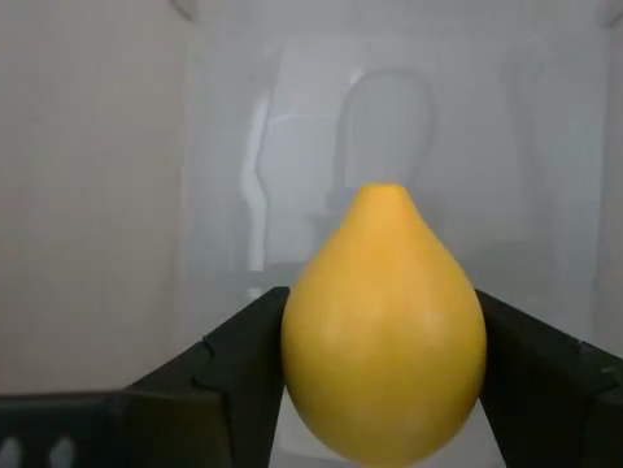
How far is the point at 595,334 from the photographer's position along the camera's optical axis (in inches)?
4.39

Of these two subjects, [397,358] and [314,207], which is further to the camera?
[314,207]

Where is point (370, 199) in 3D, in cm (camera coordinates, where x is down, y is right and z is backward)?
(-0.7, 1.3, -9.1)

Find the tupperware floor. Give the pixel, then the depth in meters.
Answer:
[249, 143], 0.126 meters

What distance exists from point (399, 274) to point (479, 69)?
73 mm

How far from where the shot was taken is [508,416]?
0.081m

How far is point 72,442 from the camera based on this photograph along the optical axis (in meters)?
0.038

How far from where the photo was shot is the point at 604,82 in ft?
0.364

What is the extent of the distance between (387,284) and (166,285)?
7.4 centimetres

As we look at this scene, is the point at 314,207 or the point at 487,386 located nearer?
the point at 487,386

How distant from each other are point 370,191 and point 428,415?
0.046 m

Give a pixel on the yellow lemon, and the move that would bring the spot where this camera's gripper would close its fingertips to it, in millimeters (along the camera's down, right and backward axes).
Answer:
(382,341), offset (-1, -6, 33)

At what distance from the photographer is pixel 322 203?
0.404ft

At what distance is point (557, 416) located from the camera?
0.212 feet

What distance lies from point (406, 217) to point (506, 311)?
0.097 ft

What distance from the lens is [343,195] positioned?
122 millimetres

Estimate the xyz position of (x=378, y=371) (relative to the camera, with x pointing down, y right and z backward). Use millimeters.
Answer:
(25, 12, -74)

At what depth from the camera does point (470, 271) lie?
4.61 inches
